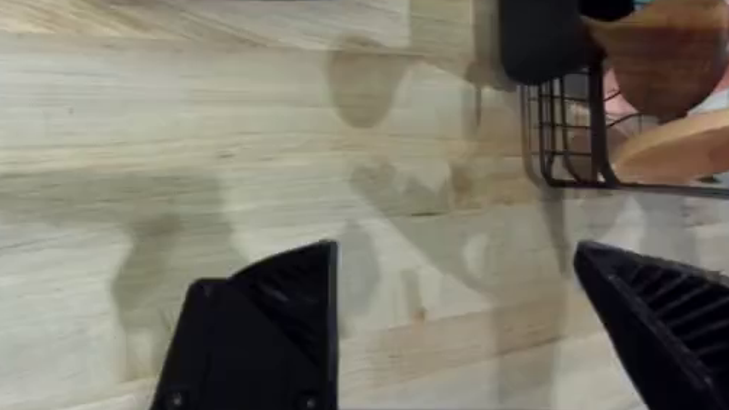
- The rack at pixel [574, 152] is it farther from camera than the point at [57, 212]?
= yes
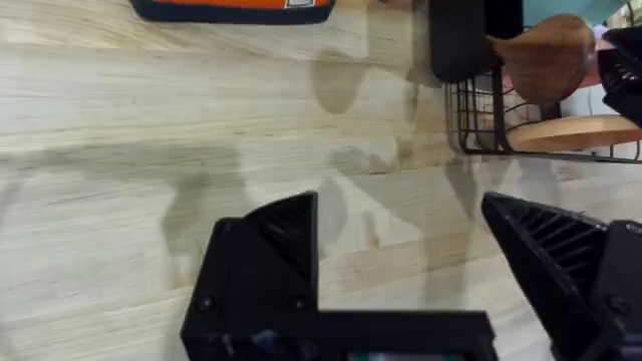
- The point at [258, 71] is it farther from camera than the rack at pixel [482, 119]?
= no
